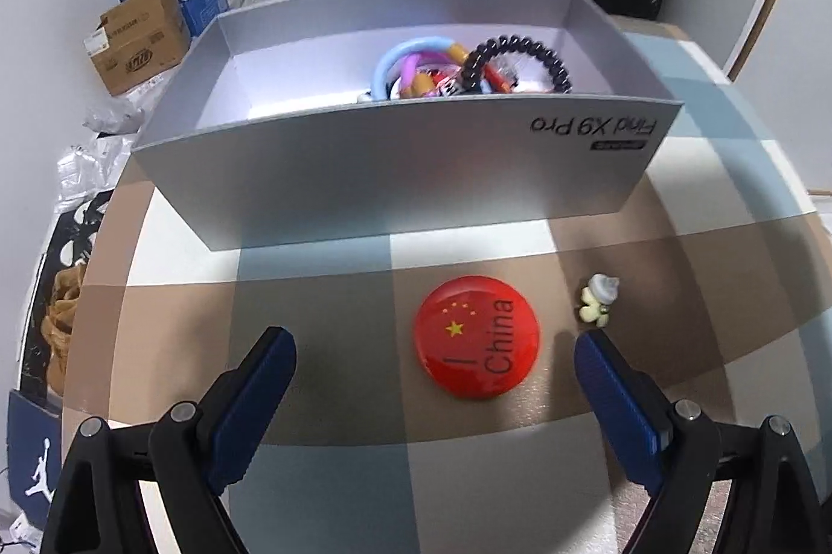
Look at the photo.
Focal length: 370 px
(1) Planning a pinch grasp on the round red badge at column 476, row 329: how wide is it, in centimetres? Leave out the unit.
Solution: 4.0
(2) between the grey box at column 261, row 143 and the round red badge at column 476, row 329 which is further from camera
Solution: round red badge
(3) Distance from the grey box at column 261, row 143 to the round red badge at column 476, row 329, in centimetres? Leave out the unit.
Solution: 8.6
